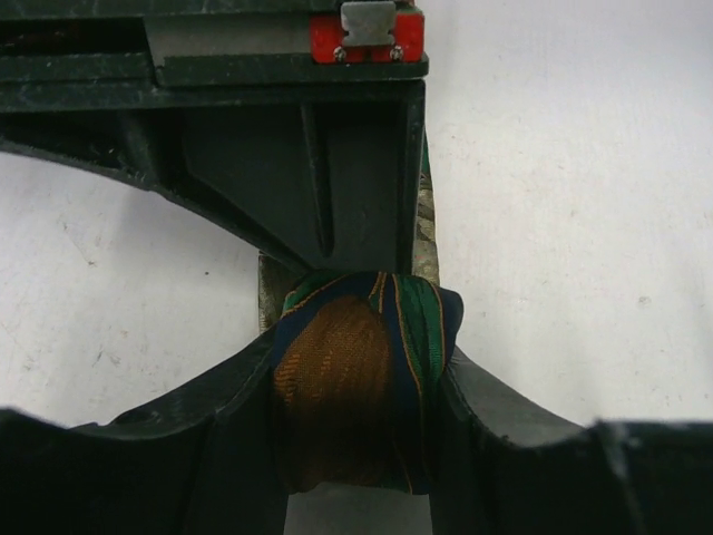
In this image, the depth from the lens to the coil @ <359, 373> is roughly 10.5 centimetres.
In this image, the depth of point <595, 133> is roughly 21.0 centimetres.
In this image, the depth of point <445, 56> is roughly 22.4 centimetres.
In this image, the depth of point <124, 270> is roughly 16.5 centimetres.
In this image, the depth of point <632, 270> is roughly 17.8 centimetres.
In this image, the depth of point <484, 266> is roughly 17.5 centimetres.
